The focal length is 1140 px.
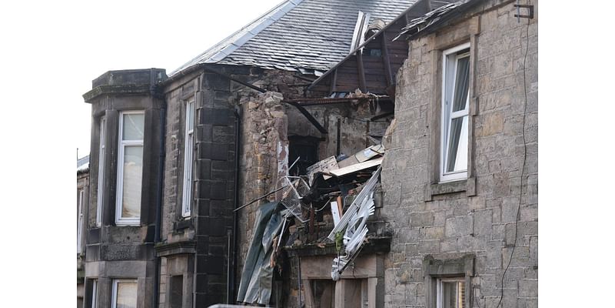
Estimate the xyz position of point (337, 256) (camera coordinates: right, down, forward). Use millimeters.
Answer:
(430, 1453, 16188)

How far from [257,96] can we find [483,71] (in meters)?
8.22

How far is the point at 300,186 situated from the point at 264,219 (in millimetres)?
934

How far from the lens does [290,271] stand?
1844 centimetres

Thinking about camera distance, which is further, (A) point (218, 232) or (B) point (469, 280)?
(A) point (218, 232)

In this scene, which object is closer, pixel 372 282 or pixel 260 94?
pixel 372 282

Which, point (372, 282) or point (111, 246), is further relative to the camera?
point (111, 246)

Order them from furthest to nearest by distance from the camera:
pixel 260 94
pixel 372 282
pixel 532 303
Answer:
1. pixel 260 94
2. pixel 372 282
3. pixel 532 303

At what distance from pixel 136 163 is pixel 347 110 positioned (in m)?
5.17

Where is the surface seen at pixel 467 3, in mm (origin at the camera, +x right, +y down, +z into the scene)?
(1905, -1795, 13656)

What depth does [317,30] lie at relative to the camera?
2377 cm

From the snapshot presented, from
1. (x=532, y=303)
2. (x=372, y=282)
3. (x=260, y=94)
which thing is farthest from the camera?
(x=260, y=94)

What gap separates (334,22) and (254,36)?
88.2 inches

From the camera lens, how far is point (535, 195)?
40.2 ft

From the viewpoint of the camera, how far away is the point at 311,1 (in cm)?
2512

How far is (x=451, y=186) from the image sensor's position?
45.5 feet

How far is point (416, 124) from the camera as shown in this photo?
1483cm

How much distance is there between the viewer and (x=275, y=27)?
23.4 meters

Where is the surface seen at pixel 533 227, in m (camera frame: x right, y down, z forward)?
(2.43, 0.79, 12.25)

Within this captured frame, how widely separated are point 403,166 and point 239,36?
8.76 m

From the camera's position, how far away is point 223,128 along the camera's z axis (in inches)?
844

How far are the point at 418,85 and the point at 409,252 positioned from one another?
2.18 metres

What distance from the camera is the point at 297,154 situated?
69.1 feet
